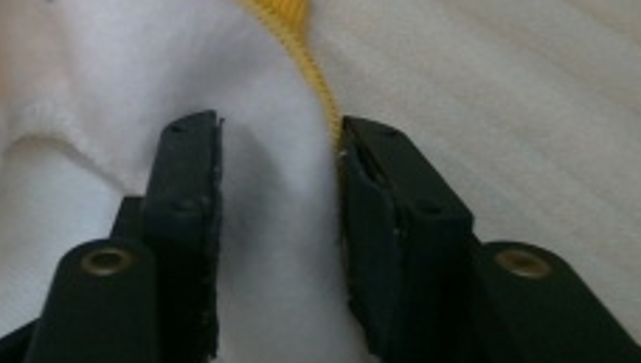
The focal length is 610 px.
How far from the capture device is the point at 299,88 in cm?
9.3

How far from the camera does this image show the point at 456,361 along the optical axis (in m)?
0.076

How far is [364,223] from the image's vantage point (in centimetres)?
8.4

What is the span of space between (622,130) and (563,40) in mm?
20

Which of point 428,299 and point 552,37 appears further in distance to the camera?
point 552,37

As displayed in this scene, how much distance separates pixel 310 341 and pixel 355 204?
2.0 centimetres

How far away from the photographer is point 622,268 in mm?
118

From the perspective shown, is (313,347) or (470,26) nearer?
(313,347)

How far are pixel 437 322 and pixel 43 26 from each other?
2.72 inches

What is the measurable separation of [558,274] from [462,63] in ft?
0.199

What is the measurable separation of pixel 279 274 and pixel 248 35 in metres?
0.036

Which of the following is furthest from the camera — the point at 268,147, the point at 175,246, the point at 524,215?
the point at 524,215

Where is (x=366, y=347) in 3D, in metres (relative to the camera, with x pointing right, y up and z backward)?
(0.006, -0.023, -0.088)

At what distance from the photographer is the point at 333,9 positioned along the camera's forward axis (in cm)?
12.4

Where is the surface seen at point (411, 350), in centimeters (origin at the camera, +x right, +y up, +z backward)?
(1.0, -2.0, -7.8)

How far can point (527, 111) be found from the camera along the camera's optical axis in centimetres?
12.2

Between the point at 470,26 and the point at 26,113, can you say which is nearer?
the point at 26,113

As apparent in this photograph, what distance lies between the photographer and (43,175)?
0.094 m

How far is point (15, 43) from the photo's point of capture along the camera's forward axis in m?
0.086

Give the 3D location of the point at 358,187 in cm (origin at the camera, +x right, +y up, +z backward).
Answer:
(0.5, -0.1, -8.6)

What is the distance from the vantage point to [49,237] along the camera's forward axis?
92 mm

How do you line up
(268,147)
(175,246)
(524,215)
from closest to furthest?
(175,246) → (268,147) → (524,215)

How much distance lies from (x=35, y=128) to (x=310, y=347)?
5.4cm
